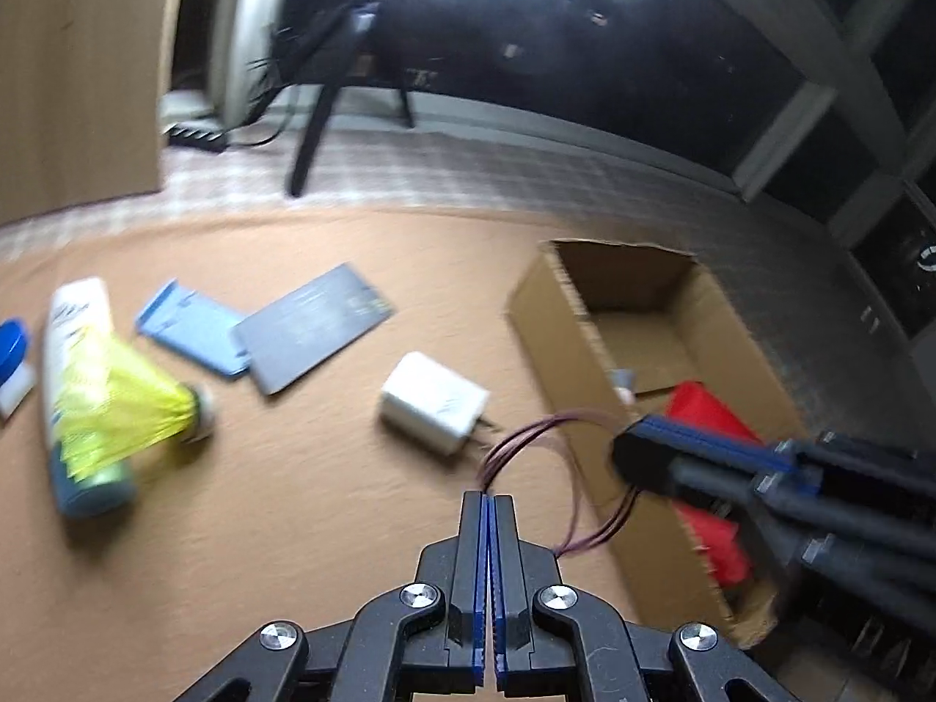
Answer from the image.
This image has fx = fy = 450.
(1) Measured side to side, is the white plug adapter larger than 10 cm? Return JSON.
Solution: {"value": false}
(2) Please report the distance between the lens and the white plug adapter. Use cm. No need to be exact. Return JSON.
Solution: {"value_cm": 22}
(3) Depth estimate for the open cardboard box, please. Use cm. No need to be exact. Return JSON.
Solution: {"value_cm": 24}
